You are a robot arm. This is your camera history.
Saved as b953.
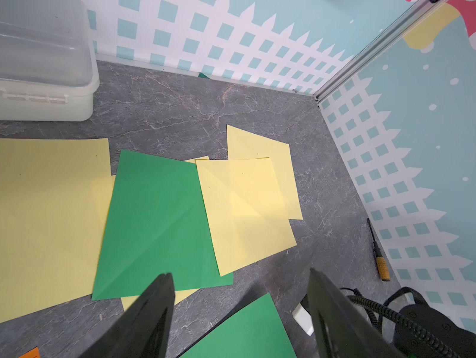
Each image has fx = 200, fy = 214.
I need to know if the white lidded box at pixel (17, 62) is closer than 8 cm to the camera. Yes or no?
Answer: no
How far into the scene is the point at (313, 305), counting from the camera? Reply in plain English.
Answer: The point at (313, 305) has a depth from the camera of 9.1 cm.
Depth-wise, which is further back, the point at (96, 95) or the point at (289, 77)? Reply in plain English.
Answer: Of the point at (96, 95) and the point at (289, 77), the more distant from the viewpoint is the point at (289, 77).
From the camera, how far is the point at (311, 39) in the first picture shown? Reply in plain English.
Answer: Relative to the camera, the point at (311, 39) in the first picture shown sits at a depth of 51.3 cm.
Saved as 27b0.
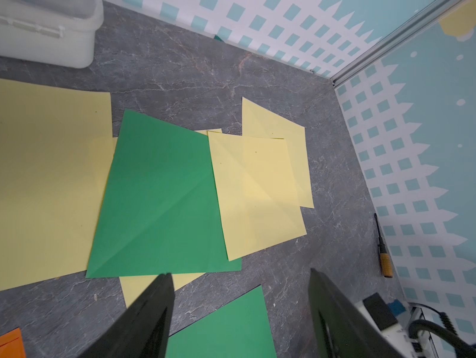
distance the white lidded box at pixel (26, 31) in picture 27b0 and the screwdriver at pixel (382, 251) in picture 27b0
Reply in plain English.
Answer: The screwdriver at pixel (382, 251) in picture 27b0 lies at a distance from the white lidded box at pixel (26, 31) in picture 27b0 of about 75.2 cm.
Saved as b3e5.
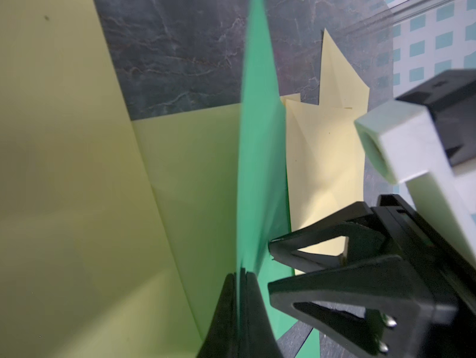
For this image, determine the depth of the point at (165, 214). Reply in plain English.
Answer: In this image, the depth of the point at (165, 214) is roughly 10.4 cm.
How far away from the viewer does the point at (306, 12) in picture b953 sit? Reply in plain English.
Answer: Measured from the camera, the point at (306, 12) in picture b953 is 43.7 cm away.
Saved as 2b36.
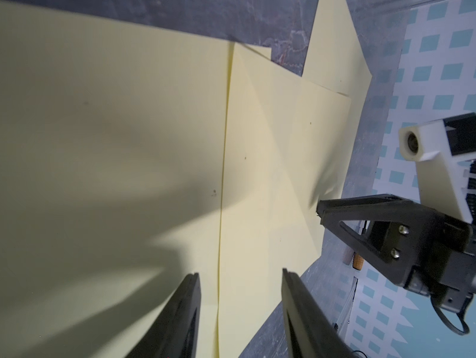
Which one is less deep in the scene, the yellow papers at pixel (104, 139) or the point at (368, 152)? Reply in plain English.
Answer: The nearer to the camera, of the yellow papers at pixel (104, 139) and the point at (368, 152), is the yellow papers at pixel (104, 139).
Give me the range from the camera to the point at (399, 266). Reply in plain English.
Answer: Measured from the camera, the point at (399, 266) is 17.5 cm away.
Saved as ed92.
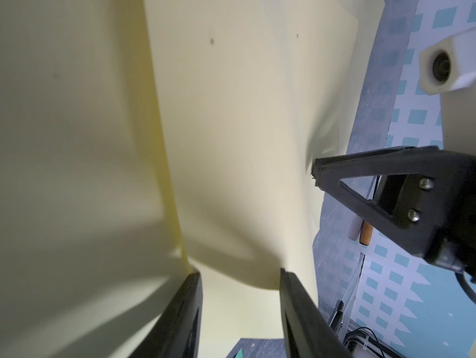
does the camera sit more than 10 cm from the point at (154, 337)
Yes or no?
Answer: no
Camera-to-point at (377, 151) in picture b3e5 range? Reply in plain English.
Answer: The point at (377, 151) in picture b3e5 sits 9.6 cm from the camera.
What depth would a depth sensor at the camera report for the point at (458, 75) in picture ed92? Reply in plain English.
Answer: The camera is separated from the point at (458, 75) in picture ed92 by 12.1 cm.
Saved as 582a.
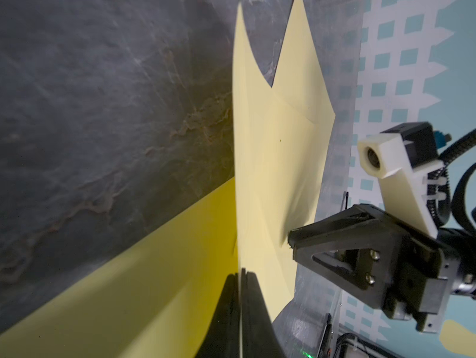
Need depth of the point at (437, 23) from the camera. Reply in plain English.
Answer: In this image, the depth of the point at (437, 23) is roughly 40.4 cm.
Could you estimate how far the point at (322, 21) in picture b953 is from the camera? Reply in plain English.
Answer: The point at (322, 21) in picture b953 lies at roughly 47.3 cm from the camera.
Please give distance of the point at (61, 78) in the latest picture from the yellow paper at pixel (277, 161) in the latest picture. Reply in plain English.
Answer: Between the point at (61, 78) in the latest picture and the yellow paper at pixel (277, 161) in the latest picture, the distance is 13.3 cm.
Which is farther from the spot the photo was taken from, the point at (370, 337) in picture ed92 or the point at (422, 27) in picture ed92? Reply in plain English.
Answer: Ranking the point at (370, 337) in picture ed92 and the point at (422, 27) in picture ed92 by depth, the farther comes out as the point at (370, 337) in picture ed92.
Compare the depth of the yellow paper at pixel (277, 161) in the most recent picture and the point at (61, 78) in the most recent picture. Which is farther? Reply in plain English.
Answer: Comparing how far the yellow paper at pixel (277, 161) in the most recent picture and the point at (61, 78) in the most recent picture are from the camera, the farther is the yellow paper at pixel (277, 161) in the most recent picture.
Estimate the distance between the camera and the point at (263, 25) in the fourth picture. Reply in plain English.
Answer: Looking through the camera, the point at (263, 25) in the fourth picture is about 10.4 cm away.
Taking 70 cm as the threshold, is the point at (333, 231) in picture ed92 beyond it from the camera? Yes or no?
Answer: no
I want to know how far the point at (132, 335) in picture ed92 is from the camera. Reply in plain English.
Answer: The point at (132, 335) in picture ed92 sits 8.2 cm from the camera.
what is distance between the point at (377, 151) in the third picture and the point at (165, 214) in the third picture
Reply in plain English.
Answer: A straight line from the point at (377, 151) in the third picture to the point at (165, 214) in the third picture would be 10.9 cm long.
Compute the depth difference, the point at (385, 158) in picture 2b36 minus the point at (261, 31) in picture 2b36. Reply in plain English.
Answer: How much farther the point at (385, 158) in picture 2b36 is than the point at (261, 31) in picture 2b36 from the camera: 44.4 cm.
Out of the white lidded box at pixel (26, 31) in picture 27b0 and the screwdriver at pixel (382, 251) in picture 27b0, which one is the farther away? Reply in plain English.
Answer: Of the white lidded box at pixel (26, 31) in picture 27b0 and the screwdriver at pixel (382, 251) in picture 27b0, the more remote from the camera is the screwdriver.
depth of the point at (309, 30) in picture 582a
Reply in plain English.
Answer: The point at (309, 30) in picture 582a sits 17.9 cm from the camera.
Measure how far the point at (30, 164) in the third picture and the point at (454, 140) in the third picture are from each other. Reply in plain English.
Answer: The distance separating the point at (30, 164) in the third picture and the point at (454, 140) in the third picture is roughly 16.5 cm.
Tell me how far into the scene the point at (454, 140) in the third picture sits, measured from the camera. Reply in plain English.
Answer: Along the camera's viewing axis, the point at (454, 140) in the third picture is 8.4 cm out.
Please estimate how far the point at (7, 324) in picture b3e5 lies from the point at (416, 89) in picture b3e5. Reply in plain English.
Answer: Straight-line distance, the point at (7, 324) in picture b3e5 to the point at (416, 89) in picture b3e5: 19.6 cm.
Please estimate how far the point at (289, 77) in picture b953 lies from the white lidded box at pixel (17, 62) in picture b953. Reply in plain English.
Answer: Going straight from the point at (289, 77) in picture b953 to the white lidded box at pixel (17, 62) in picture b953 covers 60.9 cm.
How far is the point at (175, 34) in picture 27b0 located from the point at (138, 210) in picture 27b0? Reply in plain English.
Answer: The Euclidean distance from the point at (175, 34) in picture 27b0 to the point at (138, 210) in picture 27b0 measures 28.7 cm.
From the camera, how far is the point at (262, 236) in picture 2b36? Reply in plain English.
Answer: The distance from the camera to the point at (262, 236) in picture 2b36 is 14.9 cm.
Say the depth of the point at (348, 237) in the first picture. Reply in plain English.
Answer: The point at (348, 237) in the first picture has a depth from the camera of 53.0 cm.
